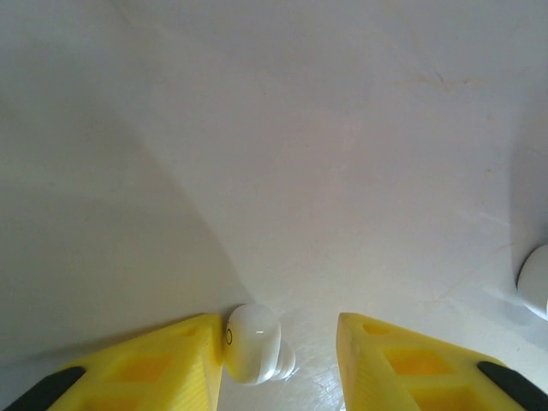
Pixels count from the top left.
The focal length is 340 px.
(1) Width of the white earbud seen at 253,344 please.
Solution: 1.6 centimeters
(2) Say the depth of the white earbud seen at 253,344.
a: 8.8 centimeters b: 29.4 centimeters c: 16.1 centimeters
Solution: a
